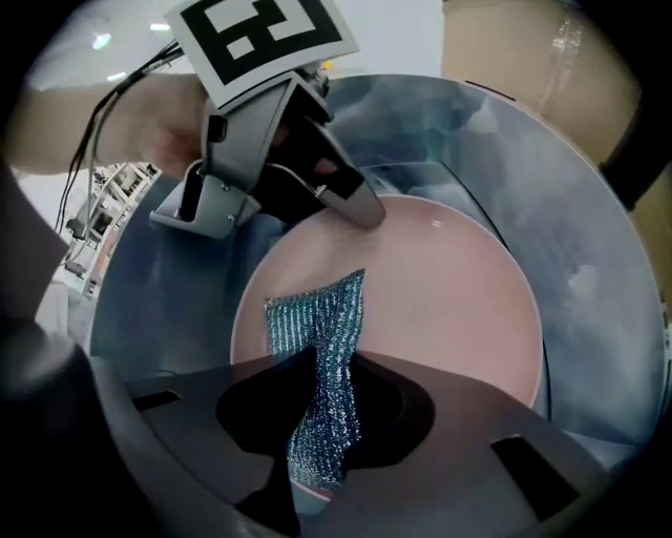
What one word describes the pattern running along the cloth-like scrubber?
Striped
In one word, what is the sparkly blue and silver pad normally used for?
Scrubbing
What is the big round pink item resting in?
The pink plate is resting in a large grey basin.
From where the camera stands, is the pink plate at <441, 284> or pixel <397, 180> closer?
The pink plate at <441, 284>
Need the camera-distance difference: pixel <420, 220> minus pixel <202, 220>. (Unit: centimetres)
5.0 cm
